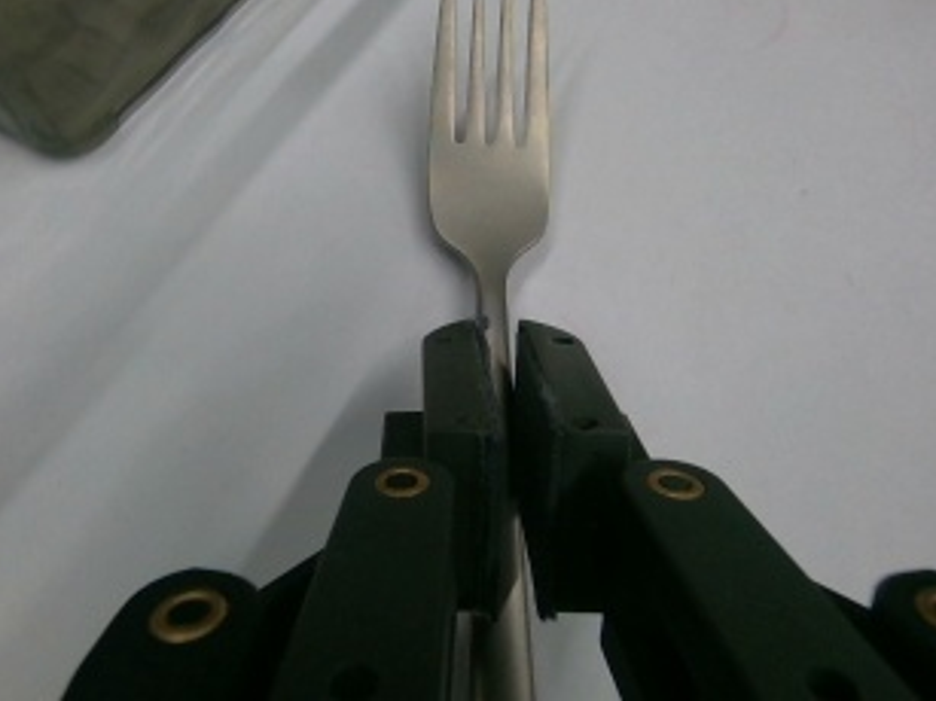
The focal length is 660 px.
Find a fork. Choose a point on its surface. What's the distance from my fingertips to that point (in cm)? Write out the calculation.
Where the fingertips would meet: at (495, 379), depth: about 11.4 cm
Fork: at (489, 169), depth: about 12.6 cm
Ahead = object depth - fingertip depth = 12.6 - 11.4 = 1.2 cm
Right of the fingertips: about 0.0 cm
Down from the fingertips: about -3.9 cm
Distance = sqrt(ahead^2 + right^2 + down^2) = sqrt(1.2^2 + 0.0^2 + (-3.9)^2) = 4.1 cm
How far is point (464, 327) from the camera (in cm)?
10.1
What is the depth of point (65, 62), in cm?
11.9
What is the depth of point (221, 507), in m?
0.108
